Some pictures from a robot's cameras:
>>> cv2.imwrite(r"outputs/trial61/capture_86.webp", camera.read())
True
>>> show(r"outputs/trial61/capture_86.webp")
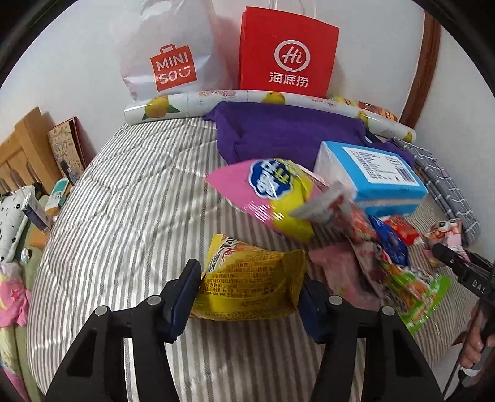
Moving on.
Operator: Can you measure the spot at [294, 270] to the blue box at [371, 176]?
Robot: The distance is about 155 millimeters.
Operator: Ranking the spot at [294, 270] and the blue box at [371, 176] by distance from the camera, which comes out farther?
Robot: The farther one is the blue box at [371, 176].
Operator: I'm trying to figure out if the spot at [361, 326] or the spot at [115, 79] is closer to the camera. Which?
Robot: That's the spot at [361, 326].
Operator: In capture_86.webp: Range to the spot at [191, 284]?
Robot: Roughly 88 millimeters.
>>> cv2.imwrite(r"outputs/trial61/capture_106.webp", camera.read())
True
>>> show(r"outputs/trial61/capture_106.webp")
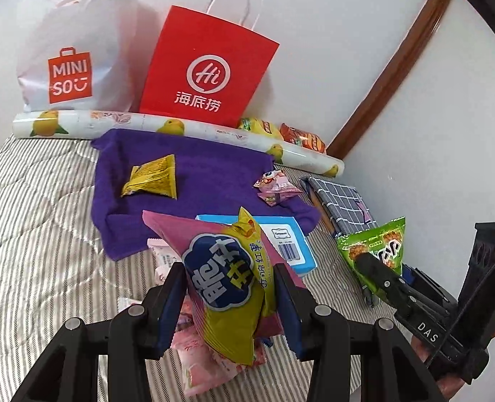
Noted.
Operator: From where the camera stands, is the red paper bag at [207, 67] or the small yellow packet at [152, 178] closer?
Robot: The small yellow packet sits closer.
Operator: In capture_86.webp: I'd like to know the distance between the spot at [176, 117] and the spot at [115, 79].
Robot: roughly 302 millimeters
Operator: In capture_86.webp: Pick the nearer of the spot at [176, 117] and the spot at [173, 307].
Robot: The spot at [173, 307].
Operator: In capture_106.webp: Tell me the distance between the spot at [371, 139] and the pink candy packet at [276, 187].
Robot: The distance is about 548 millimeters.
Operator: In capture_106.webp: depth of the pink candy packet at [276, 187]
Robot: Its depth is about 395 millimeters.
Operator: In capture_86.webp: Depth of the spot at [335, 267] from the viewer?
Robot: It's about 137 millimeters away.
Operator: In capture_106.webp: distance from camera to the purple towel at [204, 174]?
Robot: About 400 millimeters.
